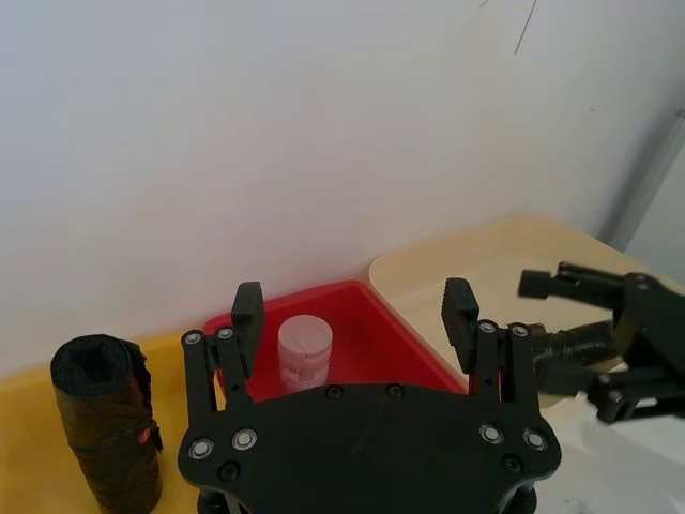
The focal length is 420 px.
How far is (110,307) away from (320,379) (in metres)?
0.197

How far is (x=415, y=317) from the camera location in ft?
1.861

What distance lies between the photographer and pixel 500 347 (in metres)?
0.147

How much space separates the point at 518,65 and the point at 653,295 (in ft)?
1.153

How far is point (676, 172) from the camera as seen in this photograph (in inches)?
31.77

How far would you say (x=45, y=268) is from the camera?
303mm

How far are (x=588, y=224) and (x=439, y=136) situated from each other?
0.560 m

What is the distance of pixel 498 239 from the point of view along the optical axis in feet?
2.127

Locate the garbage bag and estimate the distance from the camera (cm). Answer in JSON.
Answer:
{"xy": [105, 423], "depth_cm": 24.6}

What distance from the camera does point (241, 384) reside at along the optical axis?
13.6 centimetres

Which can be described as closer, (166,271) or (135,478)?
(135,478)

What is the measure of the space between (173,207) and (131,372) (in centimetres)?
13.7

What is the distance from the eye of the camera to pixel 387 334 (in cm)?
44.6

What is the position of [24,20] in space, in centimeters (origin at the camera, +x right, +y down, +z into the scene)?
(-17.3, -12.9, 22.8)

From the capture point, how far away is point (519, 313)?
0.596 metres

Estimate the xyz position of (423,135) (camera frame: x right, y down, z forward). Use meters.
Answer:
(0.089, -0.133, 0.459)

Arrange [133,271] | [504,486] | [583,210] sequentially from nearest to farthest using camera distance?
1. [504,486]
2. [133,271]
3. [583,210]

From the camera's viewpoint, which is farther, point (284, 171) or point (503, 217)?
point (503, 217)
